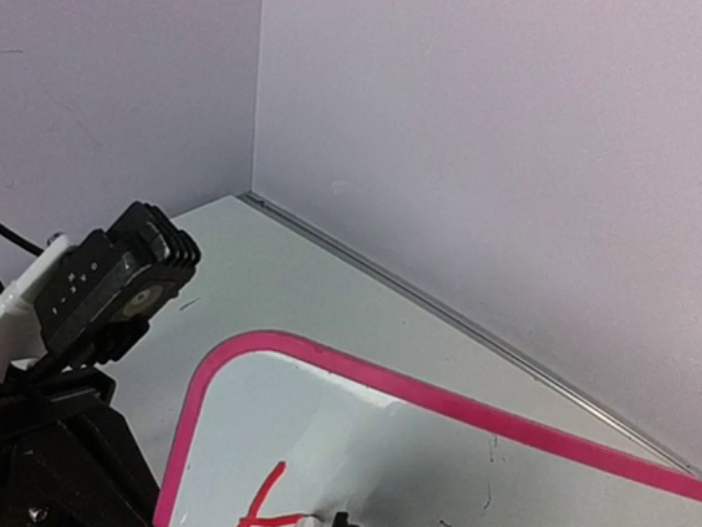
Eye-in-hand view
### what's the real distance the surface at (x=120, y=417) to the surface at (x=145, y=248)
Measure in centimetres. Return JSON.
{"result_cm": 8.3}

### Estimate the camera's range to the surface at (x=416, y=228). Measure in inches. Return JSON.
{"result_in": 23.0}

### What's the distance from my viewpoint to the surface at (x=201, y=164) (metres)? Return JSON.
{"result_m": 0.651}

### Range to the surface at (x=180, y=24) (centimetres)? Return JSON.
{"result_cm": 52.1}

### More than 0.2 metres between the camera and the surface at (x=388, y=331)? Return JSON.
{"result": true}

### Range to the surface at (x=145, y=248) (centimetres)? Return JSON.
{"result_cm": 13.3}

